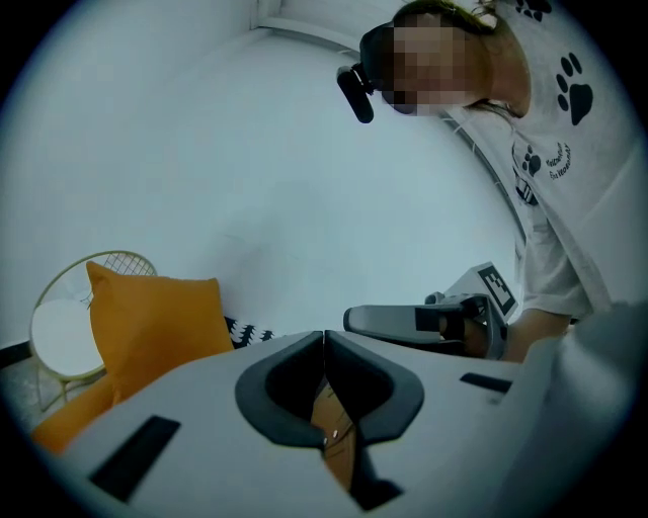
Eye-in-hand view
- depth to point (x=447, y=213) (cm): 95
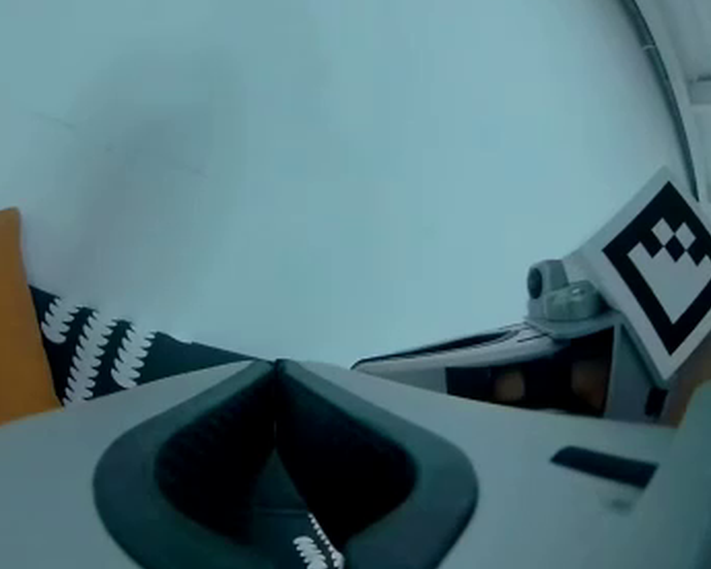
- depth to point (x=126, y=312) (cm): 48
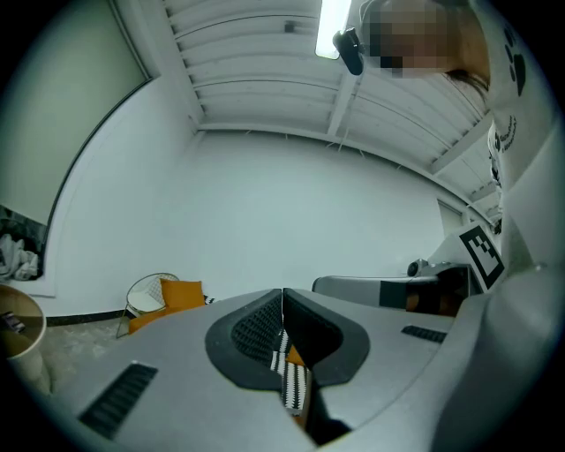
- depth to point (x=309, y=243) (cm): 148
